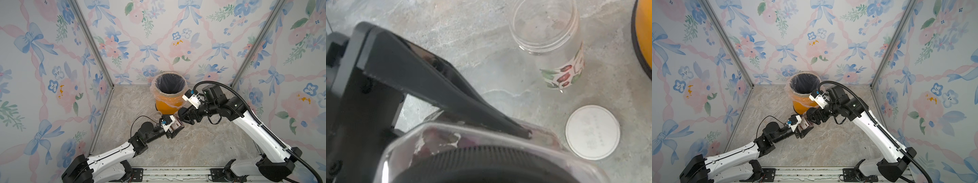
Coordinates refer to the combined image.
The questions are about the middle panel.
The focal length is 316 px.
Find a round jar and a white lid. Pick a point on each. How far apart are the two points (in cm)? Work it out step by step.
Round jar: at (546, 27), depth ≈ 28.7 cm
White lid: at (592, 132), depth ≈ 39.7 cm
Gap in the image plane ≈ 12.9 cm
Depth gap = 39.7 - 28.7 = 11.0 cm
Distance = √(gap in the image plane² + depth gap²) = √(12.9² + 11.0²) = 17.0 cm
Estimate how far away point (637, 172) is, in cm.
37.2
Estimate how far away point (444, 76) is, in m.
0.157
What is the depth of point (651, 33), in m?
0.336
